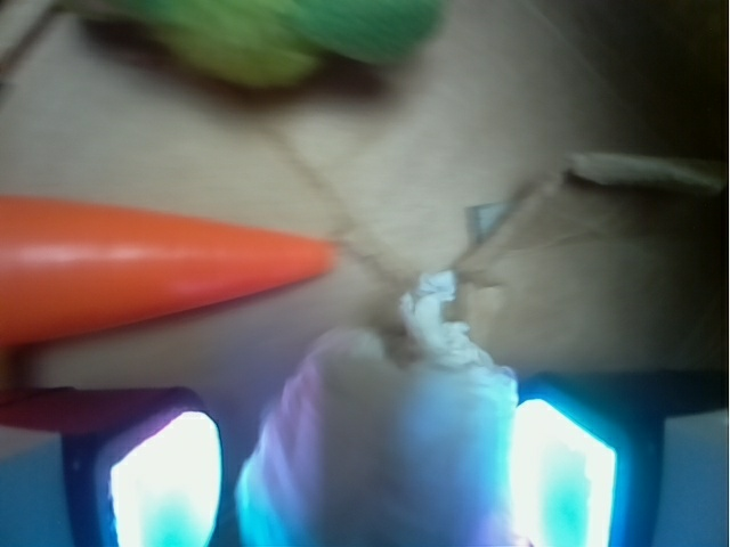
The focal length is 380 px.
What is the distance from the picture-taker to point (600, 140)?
0.286ft

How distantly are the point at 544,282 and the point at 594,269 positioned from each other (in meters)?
0.014

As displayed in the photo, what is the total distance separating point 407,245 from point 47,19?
0.299 feet

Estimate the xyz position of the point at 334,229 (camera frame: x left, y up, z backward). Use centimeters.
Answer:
(0.2, 1.0, -7.8)

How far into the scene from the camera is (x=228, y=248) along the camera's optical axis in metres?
0.066

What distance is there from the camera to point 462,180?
8.2 centimetres

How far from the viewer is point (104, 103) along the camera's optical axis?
7.2 cm

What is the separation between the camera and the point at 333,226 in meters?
0.078

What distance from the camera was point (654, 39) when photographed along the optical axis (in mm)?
86

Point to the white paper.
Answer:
(388, 432)

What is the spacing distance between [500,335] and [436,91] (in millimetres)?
56

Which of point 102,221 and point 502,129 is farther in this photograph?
point 502,129

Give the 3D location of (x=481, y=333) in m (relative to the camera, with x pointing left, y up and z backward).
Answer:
(-0.030, -0.012, -0.082)

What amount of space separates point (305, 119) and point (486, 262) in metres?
0.049

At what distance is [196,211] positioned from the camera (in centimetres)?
7.5

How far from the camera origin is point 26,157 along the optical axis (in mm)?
70

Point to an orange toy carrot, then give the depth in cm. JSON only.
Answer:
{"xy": [137, 263], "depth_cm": 6.0}

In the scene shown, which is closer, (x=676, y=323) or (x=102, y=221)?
(x=102, y=221)

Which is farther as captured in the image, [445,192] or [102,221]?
[445,192]
